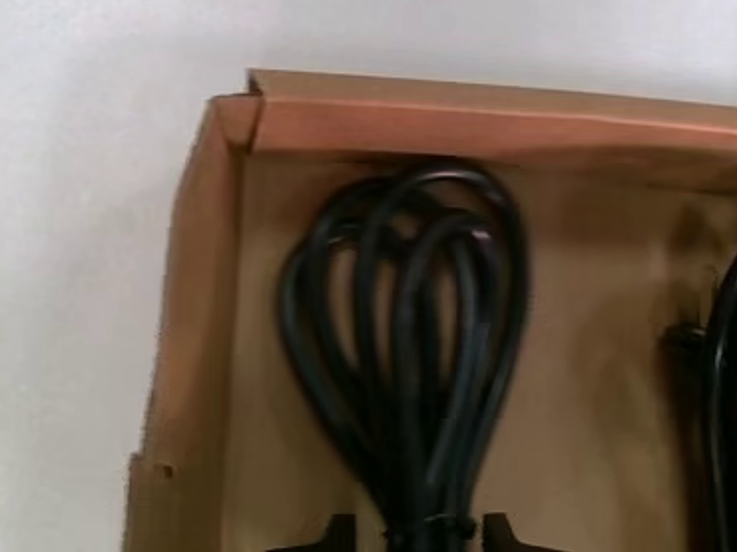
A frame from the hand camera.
Question: is the spot at pixel column 265, row 184 closer than 20 in to the camera
1. Yes 2. No
Answer: 1.

Question: Tell me the distance from the camera to the spot at pixel column 646, row 240.
1. 8.7 in 2. 32.7 in 3. 16.8 in
Answer: 1.

Question: Tell me the distance from the viewpoint to the spot at pixel column 76, row 311.
1. 15.9 in 2. 7.9 in
Answer: 2.

Question: So how far away from us is the spot at pixel column 389, row 248 in this picture?
1. 7.8 in 2. 5.5 in 3. 2.7 in 4. 3.9 in
Answer: 1.

Question: how far away is the spot at pixel column 475, row 224 from the camera in this shot
1. 7.6 in 2. 35.6 in 3. 16.4 in
Answer: 1.

Question: Estimate how far from the lens the spot at pixel column 188, row 30 is.
1. 17.4 in 2. 8.2 in 3. 1.8 in 4. 3.9 in
Answer: 2.

Question: how far the spot at pixel column 389, row 248 from the spot at pixel column 265, row 184
1. 3.2 in 2. 1.5 in 3. 0.7 in
Answer: 2.

Question: how far away is the spot at pixel column 483, row 431 from the camera in this shot
1. 7.2 in 2. 13.6 in
Answer: 1.

